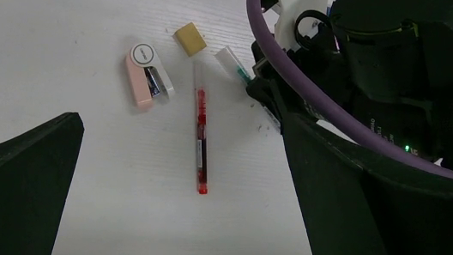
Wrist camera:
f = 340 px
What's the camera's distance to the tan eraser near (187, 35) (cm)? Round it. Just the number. 37
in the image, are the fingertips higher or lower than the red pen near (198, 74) lower
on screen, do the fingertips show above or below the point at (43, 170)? above
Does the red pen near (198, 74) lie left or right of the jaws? right
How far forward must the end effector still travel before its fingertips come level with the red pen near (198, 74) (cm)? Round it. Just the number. 16
